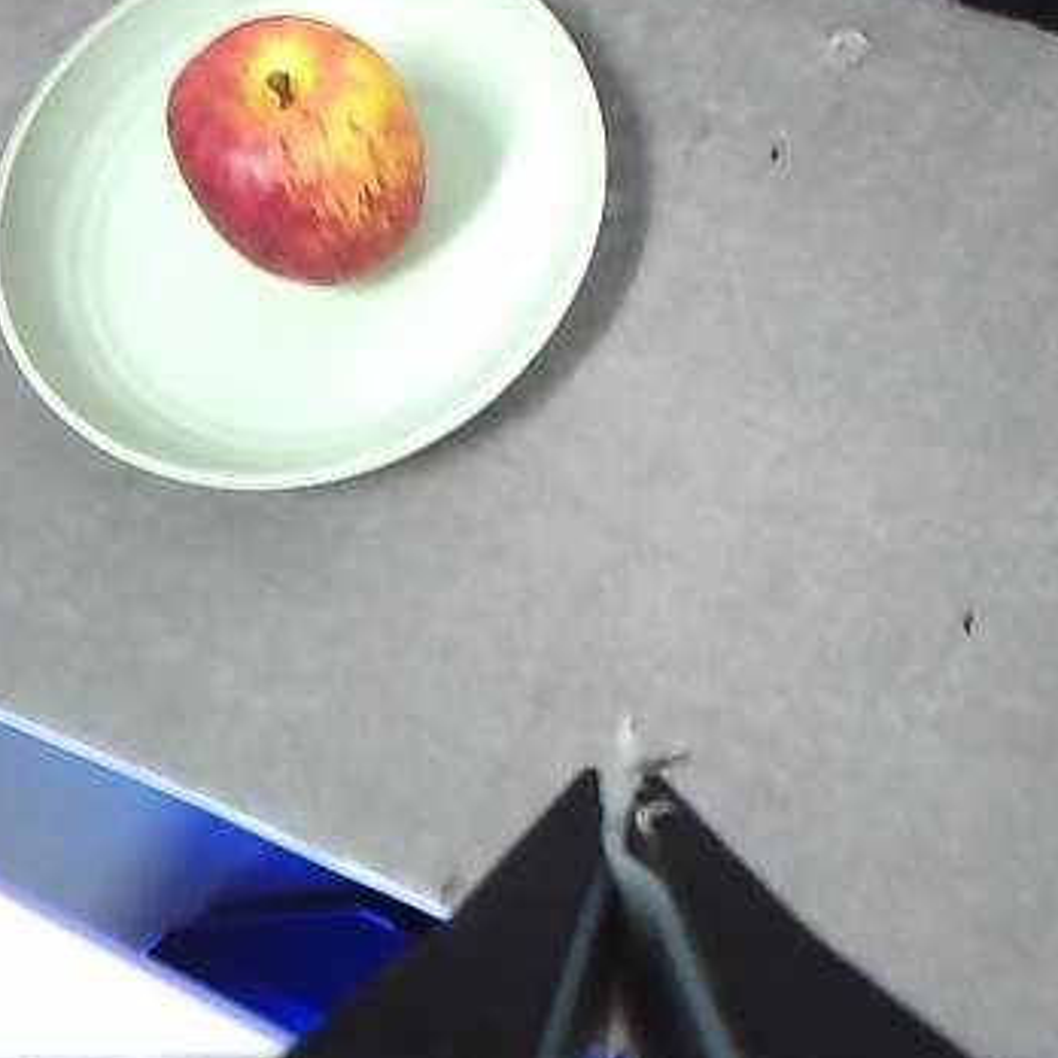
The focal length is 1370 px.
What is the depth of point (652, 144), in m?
0.450
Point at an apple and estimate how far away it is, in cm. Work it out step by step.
Pixel: (299, 147)
Opposite edges: (218, 230), (385, 62)
Span in pixels = sqrt((385 - 218)^2 + (230 - 62)^2) = 237 px
Real span ≈ 6.9 cm
Distance = focal length * real span / span in pixels = 1370 * 6.9 / 237 = 39.9 cm
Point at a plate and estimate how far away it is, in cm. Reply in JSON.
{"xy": [208, 363], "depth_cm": 43.8}
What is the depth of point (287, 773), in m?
0.399
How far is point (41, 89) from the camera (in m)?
0.452
